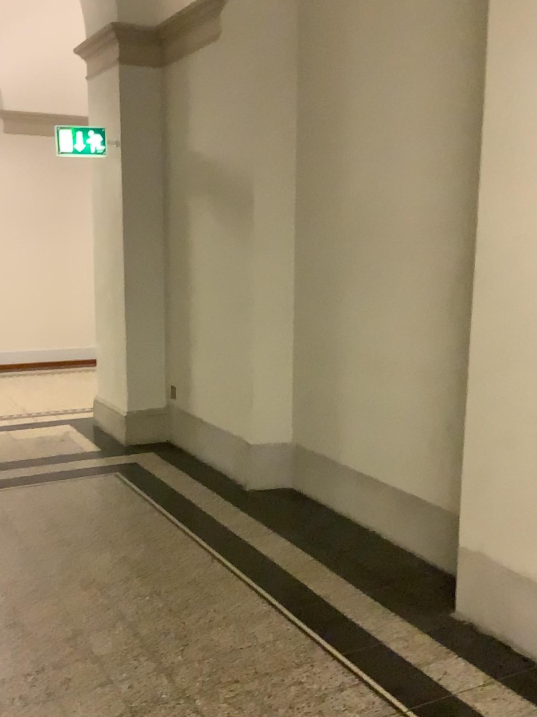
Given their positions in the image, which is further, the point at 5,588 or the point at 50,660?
the point at 5,588

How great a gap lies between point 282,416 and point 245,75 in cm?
204

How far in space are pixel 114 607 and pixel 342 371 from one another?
186 cm

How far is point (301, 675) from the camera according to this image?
288 centimetres

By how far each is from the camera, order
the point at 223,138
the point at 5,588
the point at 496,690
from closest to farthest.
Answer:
1. the point at 496,690
2. the point at 5,588
3. the point at 223,138

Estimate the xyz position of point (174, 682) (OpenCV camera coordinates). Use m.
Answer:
(-0.34, 1.15, 2.80)

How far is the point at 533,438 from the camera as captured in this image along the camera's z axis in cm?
298

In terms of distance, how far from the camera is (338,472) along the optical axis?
461 centimetres

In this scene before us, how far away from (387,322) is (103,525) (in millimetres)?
1889

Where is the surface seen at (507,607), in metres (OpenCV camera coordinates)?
(0.93, 0.97, 3.13)

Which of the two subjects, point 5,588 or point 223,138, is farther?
point 223,138

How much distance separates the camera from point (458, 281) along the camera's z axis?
367 centimetres

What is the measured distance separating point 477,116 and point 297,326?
74.3 inches

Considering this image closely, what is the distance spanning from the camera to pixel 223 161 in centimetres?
482

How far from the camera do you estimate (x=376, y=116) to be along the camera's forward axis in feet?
13.4

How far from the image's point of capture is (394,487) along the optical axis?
4137 millimetres

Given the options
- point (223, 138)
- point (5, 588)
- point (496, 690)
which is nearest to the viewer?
point (496, 690)

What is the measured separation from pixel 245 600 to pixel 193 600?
0.23 meters

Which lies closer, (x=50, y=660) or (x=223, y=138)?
(x=50, y=660)

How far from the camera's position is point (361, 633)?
319 cm

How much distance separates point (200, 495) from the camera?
487 cm

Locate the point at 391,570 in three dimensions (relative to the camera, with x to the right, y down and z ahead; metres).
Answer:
(0.59, 1.01, 3.83)

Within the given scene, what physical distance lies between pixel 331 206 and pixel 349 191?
20cm
